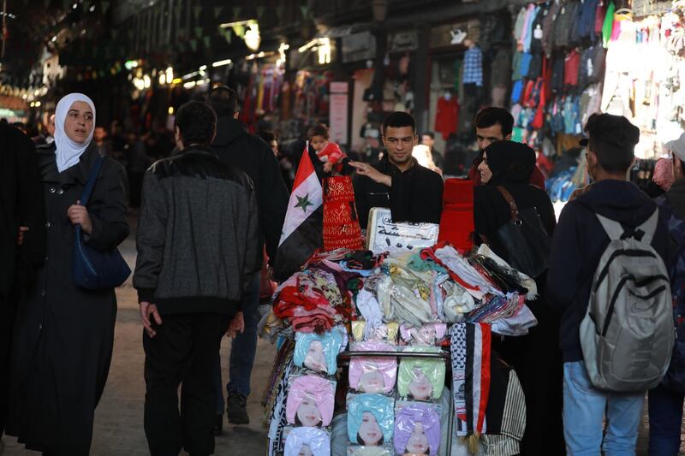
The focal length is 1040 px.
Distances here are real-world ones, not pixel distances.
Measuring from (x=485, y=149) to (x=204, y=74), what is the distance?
2731 centimetres

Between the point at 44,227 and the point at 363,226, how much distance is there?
64.2 inches

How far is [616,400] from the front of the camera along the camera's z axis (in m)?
4.39

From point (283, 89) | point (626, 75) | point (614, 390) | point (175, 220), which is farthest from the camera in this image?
point (283, 89)

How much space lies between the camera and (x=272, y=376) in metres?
5.32

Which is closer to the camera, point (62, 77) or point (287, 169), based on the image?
point (287, 169)

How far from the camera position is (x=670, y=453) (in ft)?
15.5

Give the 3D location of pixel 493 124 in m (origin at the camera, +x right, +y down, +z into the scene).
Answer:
(0.91, -0.62, 6.25)

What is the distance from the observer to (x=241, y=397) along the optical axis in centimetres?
651

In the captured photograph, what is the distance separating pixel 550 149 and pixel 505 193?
9376 millimetres

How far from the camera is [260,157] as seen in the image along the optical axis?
6238 mm

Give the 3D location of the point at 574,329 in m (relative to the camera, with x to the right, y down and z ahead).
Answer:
(0.98, 0.43, 4.39)

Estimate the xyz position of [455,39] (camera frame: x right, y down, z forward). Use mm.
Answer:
(2020, -3380, 18703)

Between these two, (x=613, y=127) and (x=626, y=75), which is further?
(x=626, y=75)

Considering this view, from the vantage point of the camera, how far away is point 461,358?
4871 millimetres

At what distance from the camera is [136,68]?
120 ft

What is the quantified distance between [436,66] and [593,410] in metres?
15.9

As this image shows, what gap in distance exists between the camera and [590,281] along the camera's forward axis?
4.35m

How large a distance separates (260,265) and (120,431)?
1.50 m

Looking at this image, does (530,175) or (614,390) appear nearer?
(614,390)

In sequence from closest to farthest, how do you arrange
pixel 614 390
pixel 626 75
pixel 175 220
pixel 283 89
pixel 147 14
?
pixel 614 390
pixel 175 220
pixel 626 75
pixel 283 89
pixel 147 14

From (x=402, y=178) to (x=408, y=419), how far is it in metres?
1.23

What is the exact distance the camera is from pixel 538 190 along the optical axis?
562 centimetres
